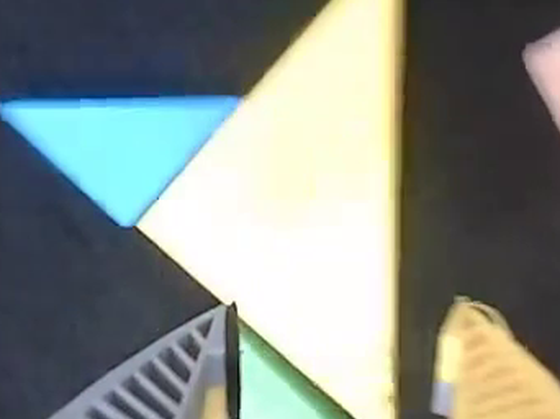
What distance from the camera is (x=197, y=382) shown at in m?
0.106

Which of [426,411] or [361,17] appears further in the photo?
[426,411]

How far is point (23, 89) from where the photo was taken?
14.3cm

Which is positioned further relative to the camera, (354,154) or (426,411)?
(426,411)

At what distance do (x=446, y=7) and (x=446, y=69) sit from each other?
1.1cm

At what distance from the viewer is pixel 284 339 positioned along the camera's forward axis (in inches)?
5.53

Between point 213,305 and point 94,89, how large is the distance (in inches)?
1.91

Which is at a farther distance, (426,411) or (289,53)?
(426,411)

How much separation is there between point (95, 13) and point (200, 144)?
0.105 ft

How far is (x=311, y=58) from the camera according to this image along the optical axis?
126 mm

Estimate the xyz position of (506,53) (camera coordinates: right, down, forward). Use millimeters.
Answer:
(39, -27, 130)

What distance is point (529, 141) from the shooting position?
134 mm

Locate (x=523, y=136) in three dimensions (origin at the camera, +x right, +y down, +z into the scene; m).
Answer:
(0.043, -0.013, 0.134)

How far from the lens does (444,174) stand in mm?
137

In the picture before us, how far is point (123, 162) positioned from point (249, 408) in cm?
5.3

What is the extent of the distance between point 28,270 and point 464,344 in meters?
0.089

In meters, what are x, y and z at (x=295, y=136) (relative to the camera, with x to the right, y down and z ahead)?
(0.003, -0.013, 0.130)

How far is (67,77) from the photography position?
141mm

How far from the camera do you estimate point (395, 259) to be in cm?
13.6

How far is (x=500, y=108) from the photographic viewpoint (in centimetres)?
13.3

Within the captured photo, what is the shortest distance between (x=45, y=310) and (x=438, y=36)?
0.095m
